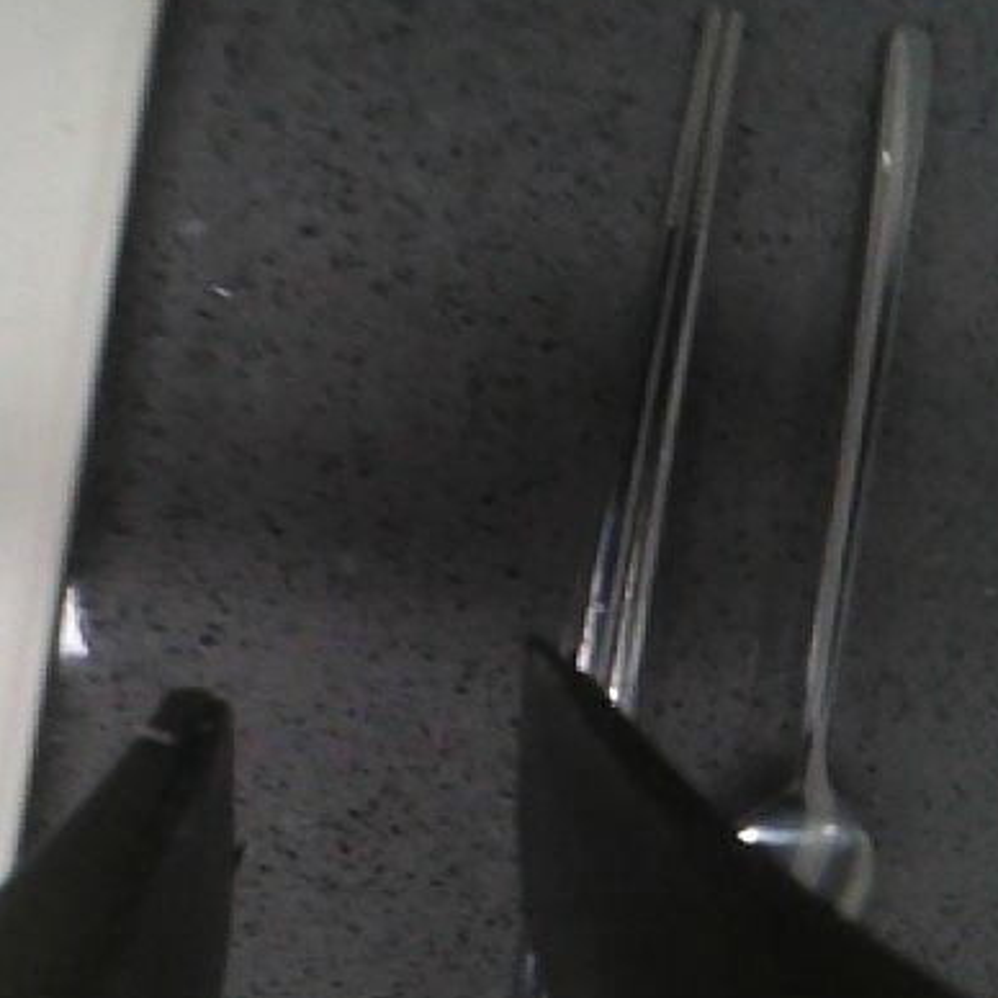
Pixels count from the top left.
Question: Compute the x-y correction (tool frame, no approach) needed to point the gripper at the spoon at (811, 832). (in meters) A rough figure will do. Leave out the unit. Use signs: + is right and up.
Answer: 0.08, -0.08

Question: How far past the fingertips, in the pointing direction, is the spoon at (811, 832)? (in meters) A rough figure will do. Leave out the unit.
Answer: 0.10

